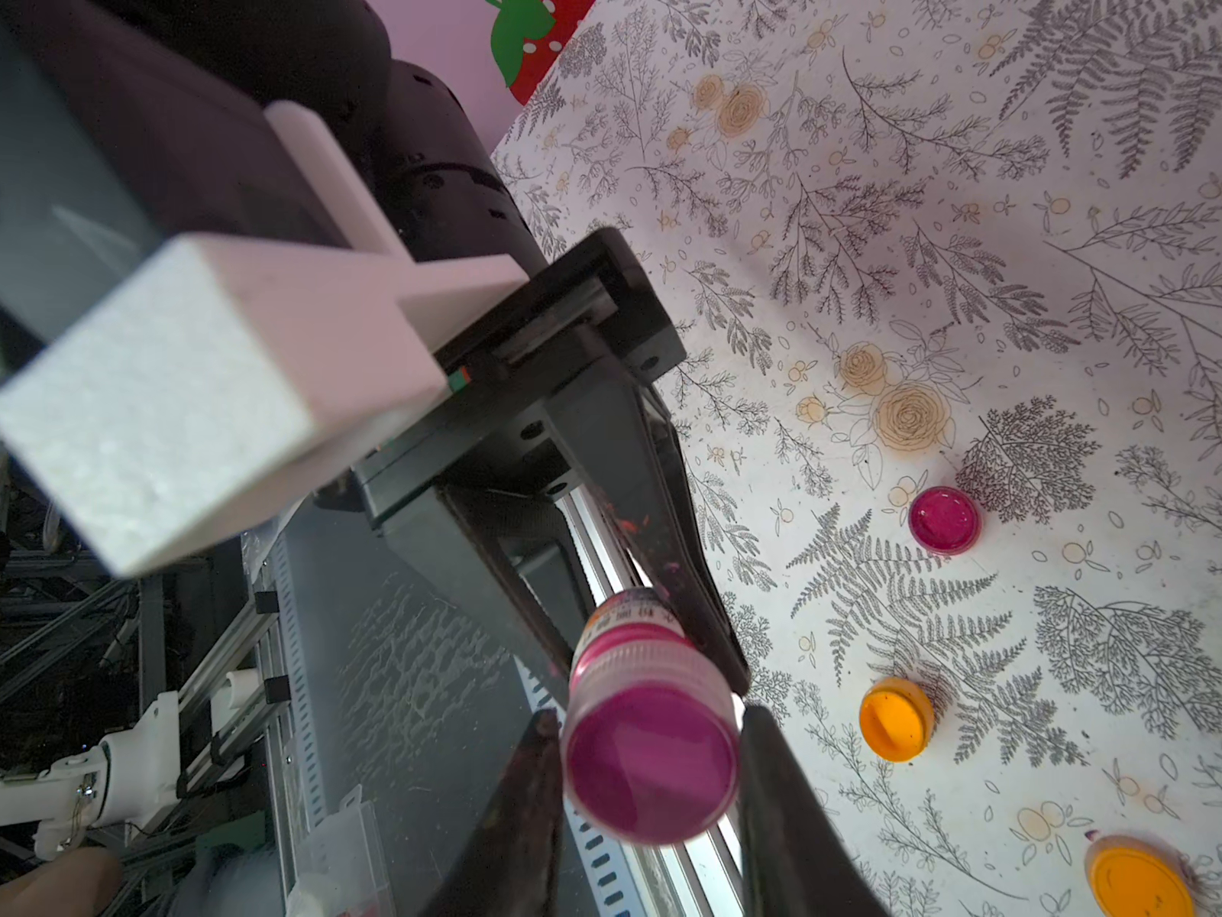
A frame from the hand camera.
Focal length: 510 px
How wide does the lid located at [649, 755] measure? 2.9 cm
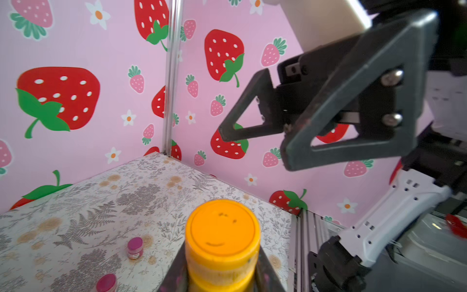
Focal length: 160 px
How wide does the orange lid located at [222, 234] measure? 3.0 cm
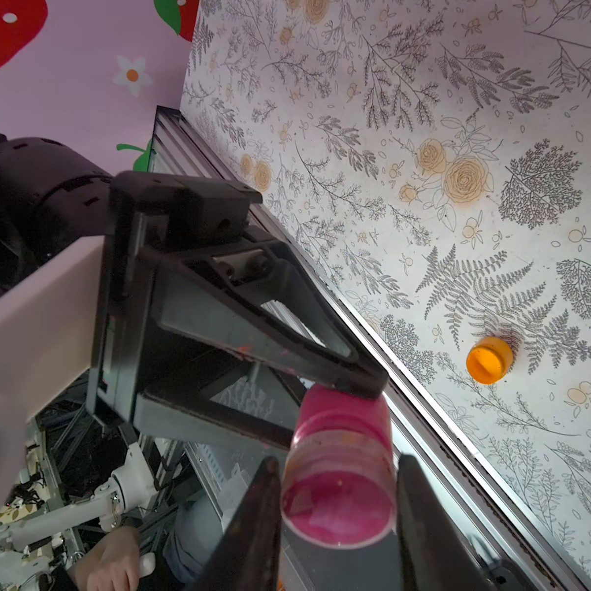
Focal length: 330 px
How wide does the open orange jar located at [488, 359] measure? 4.1 cm
